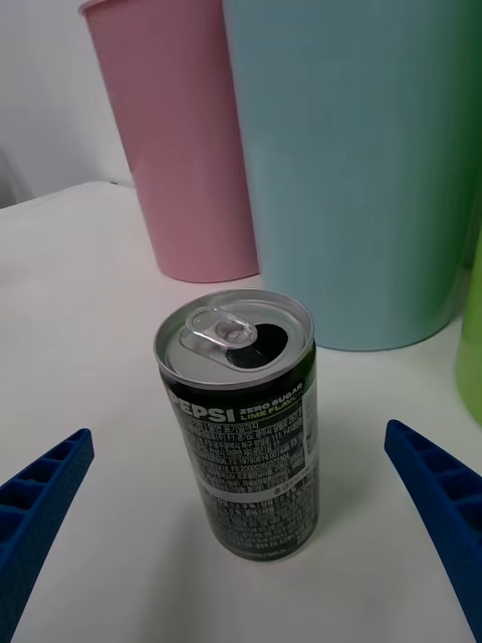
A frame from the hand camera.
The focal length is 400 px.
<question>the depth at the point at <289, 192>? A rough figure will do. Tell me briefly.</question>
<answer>Along the camera's viewing axis, the point at <289, 192> is 22 centimeters out.</answer>
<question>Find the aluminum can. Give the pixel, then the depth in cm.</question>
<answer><242, 423>, 12 centimeters</answer>
